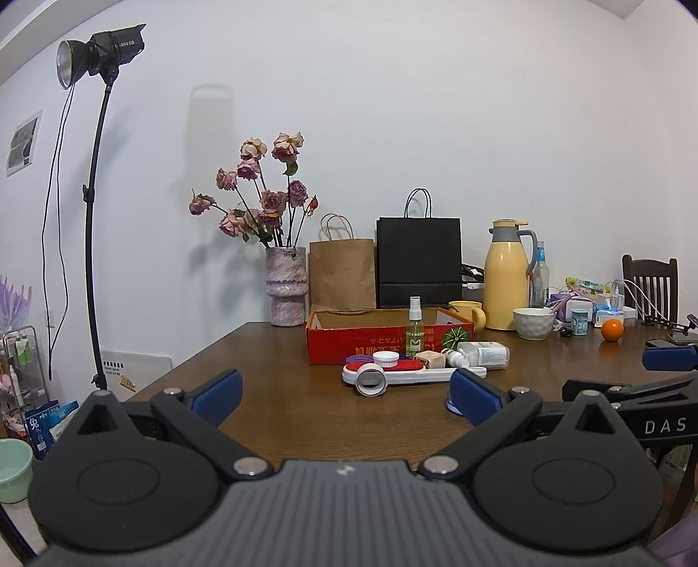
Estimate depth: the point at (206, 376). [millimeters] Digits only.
533
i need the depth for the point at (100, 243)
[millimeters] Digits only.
1079
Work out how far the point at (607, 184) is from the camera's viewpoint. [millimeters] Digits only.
1018
